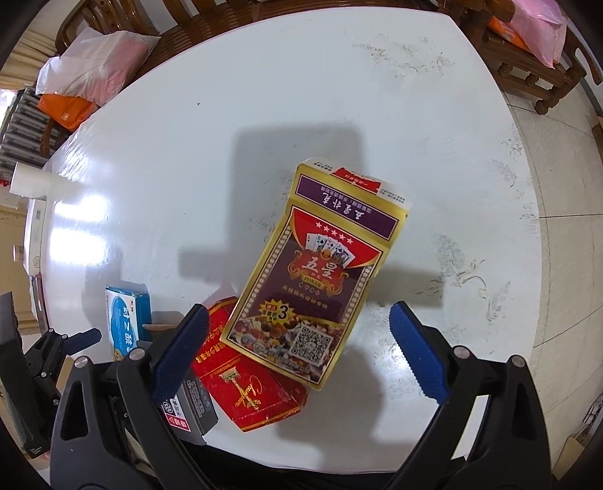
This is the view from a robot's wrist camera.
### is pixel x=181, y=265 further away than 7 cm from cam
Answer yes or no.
Yes

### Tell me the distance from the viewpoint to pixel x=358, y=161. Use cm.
14.3 cm

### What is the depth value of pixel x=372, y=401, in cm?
12.7 cm

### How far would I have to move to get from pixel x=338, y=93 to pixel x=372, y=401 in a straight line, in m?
0.226 m

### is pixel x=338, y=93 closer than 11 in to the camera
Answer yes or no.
Yes

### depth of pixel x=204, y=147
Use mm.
172 mm

